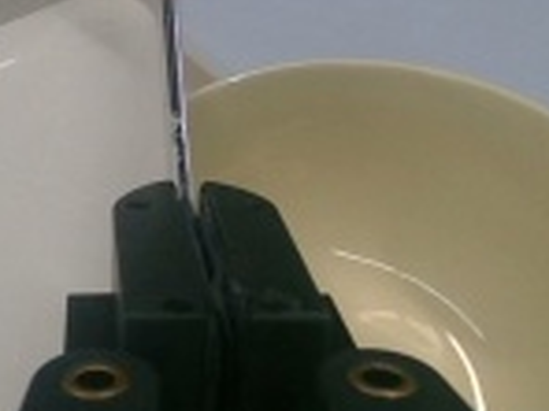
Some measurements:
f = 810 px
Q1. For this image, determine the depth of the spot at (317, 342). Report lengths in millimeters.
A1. 78 millimeters

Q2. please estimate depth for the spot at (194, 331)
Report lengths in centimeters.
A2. 7.7 centimeters

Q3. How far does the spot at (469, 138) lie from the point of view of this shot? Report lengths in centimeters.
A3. 21.9 centimeters

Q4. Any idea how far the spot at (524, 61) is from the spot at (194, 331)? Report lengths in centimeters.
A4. 29.1 centimeters

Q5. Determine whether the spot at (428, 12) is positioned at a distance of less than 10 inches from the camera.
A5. Nope

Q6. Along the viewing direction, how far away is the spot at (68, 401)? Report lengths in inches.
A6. 2.6 inches

